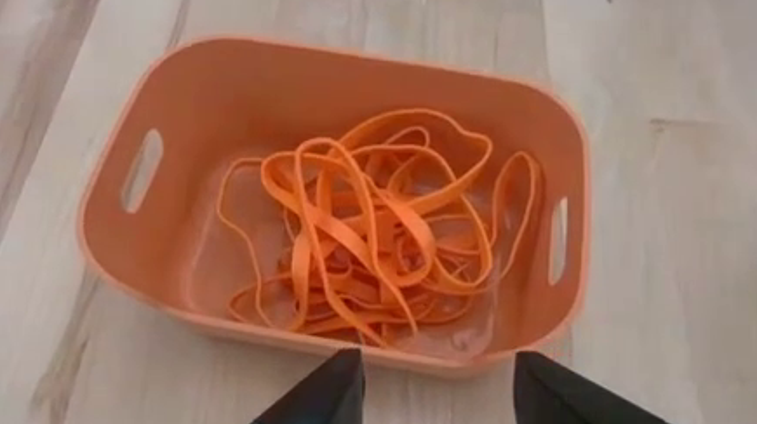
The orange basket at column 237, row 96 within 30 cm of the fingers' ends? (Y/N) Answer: Y
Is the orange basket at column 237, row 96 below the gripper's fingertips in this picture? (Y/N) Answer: N
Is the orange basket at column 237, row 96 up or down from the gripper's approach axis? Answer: up
